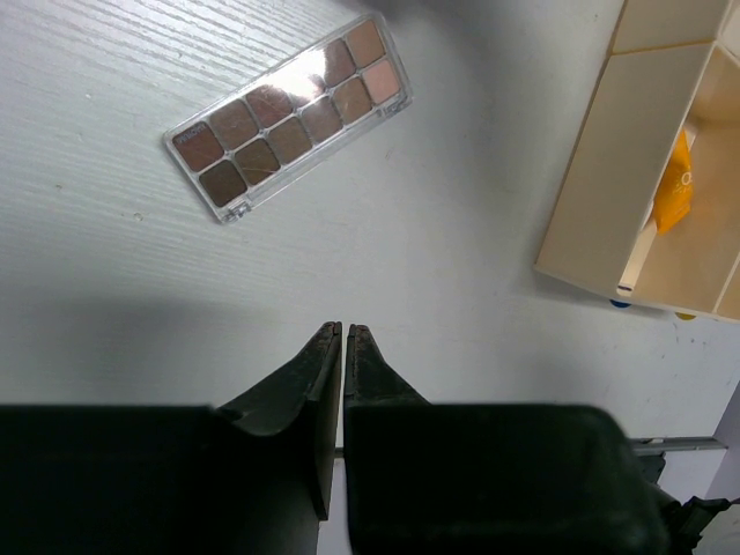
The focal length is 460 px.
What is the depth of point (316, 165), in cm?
25.4
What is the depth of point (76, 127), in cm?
19.8
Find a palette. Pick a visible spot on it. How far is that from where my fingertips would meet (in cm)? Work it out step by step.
Where the fingertips would meet: at (344, 333), depth ≈ 14.9 cm
Palette: at (243, 149), depth ≈ 22.8 cm
Forward = object depth - fingertip depth = 22.8 - 14.9 = 7.9 cm
Right of the fingertips ≈ -5.4 cm
Down from the fingertips ≈ -8.3 cm
Distance = √(forward² + right² + down²) = √(7.9² + (-5.4)² + (-8.3)²) = 12.7 cm
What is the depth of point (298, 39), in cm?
22.9
